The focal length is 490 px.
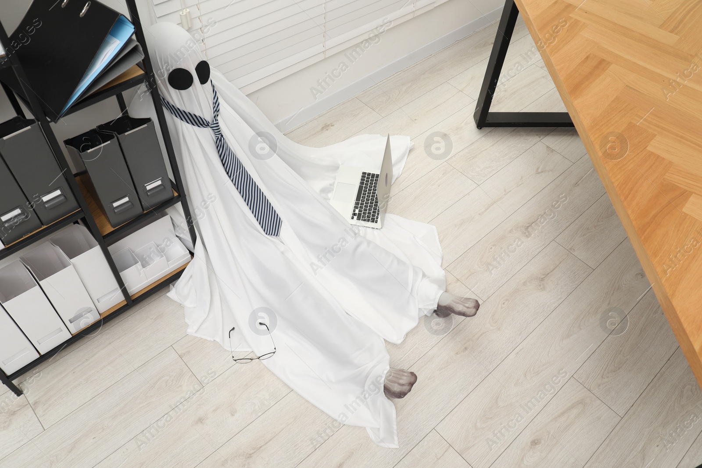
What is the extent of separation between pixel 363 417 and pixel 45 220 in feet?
3.82

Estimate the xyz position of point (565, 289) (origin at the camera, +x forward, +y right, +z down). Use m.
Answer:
(2.07, 0.90, 0.23)

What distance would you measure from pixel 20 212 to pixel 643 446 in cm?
210

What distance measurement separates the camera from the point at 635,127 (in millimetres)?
1535

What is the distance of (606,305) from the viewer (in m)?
2.04

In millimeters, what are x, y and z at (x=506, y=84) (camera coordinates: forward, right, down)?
(2961, 935, -897)

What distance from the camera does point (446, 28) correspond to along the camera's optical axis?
120 inches

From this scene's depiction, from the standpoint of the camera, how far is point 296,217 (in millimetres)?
1862

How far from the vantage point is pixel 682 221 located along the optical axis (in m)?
1.32

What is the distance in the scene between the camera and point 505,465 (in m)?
1.63

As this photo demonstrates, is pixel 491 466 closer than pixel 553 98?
Yes

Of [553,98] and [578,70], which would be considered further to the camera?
[553,98]

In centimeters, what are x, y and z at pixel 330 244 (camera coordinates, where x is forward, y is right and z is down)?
(186, -8, 4)

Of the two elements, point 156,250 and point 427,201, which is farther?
point 427,201

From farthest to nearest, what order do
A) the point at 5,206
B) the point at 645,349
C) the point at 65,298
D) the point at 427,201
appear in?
the point at 427,201 → the point at 645,349 → the point at 65,298 → the point at 5,206

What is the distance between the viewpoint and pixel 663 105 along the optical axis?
1586 millimetres

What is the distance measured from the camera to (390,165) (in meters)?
2.17

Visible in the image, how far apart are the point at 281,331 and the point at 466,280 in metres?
0.81

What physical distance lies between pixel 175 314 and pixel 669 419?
1.85 metres

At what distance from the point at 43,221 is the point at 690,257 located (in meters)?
1.77

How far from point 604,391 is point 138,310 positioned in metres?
1.78

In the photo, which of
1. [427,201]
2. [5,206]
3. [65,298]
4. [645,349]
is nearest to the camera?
[5,206]

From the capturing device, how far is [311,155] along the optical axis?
2.33 metres
